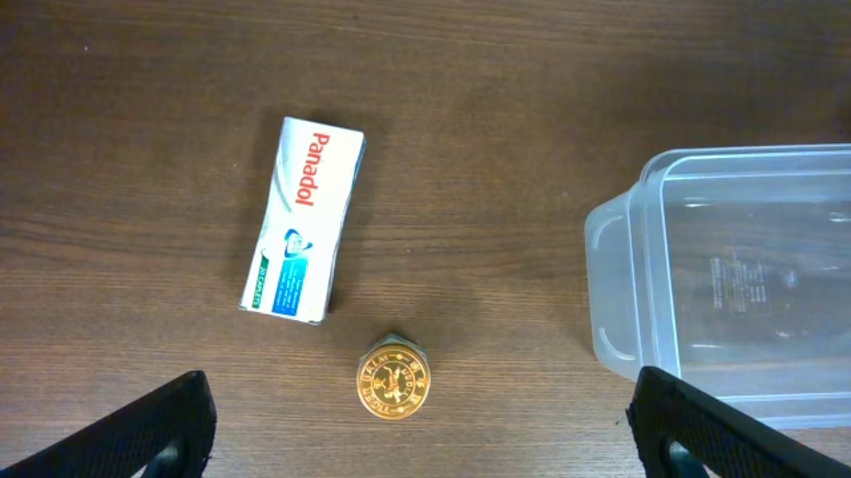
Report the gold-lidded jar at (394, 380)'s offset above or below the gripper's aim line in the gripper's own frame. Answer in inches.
3.8 inches down
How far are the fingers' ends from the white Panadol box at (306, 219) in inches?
7.2 inches
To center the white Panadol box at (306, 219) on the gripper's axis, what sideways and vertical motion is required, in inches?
2.8 inches to the left and 1.2 inches down
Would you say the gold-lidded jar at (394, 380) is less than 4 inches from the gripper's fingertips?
No
